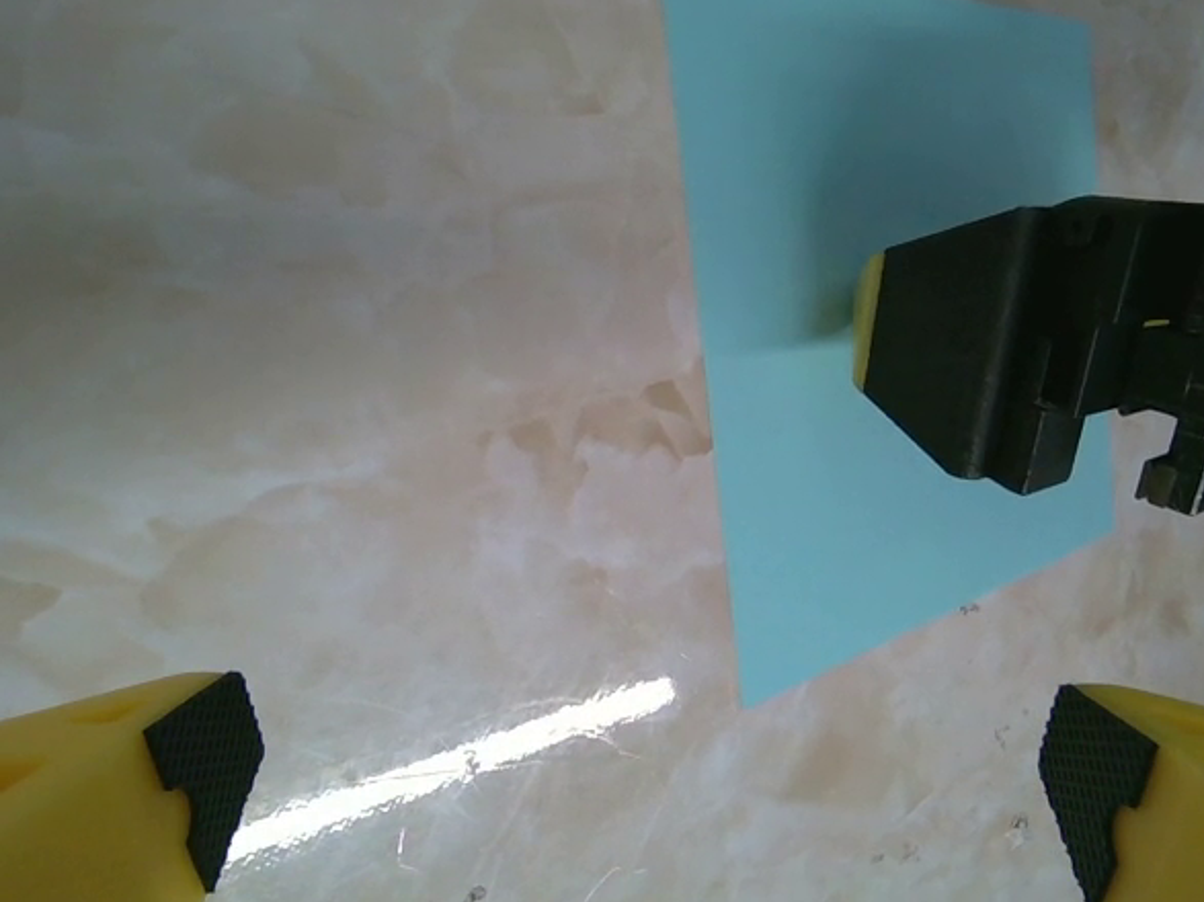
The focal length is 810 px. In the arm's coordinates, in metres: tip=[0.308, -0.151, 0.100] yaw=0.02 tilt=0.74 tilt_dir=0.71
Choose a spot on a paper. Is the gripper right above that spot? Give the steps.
Paper: pixel (858, 119)
Going straight down, the gripper lands at: (402, 587)
Offset right in the picture ≈ 0.130 m
Offset up in the picture ≈ 0.122 m
Picture right, in the arm's axes = (cos(yaw), sin(yaw)) = (cos(0.02), sin(0.02)) = (1.000, 0.020)
Picture up, in the arm's axes = (-sin(yaw), cos(yaw)) = (-0.020, 1.000)
Move = offset right * picture right + offset up * picture up = 0.130 * (1.000, 0.020) + 0.122 * (-0.020, 1.000) = (0.128, 0.125) m
Target = tip + move = (0.308, -0.151) + (0.128, 0.125) = (0.436, -0.026) m
Distance to move = sqrt(0.128^2 + 0.125^2) = 0.179 m
Lined up (within 0.02 m)? 0.179 >= 0.02, so no
